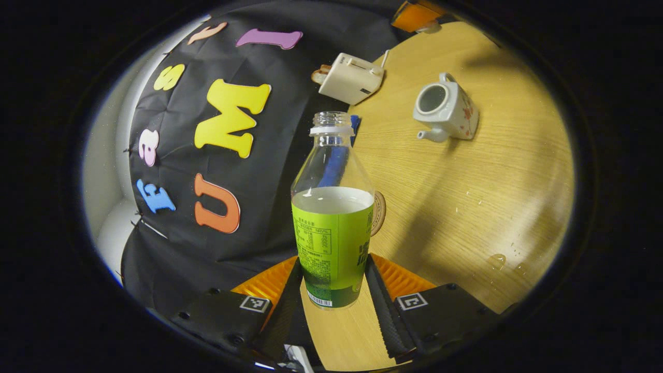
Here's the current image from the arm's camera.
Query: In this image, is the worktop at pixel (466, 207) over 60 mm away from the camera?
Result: Yep
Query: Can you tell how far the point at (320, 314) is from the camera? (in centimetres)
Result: Its depth is about 32.2 cm.
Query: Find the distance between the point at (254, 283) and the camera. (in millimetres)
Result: That's 85 mm.
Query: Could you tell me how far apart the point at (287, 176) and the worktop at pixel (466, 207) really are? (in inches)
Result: About 23.0 in, straight-line.
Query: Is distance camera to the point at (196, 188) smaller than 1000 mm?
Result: Yep
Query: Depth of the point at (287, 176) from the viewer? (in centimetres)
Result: Close to 61.8 cm.
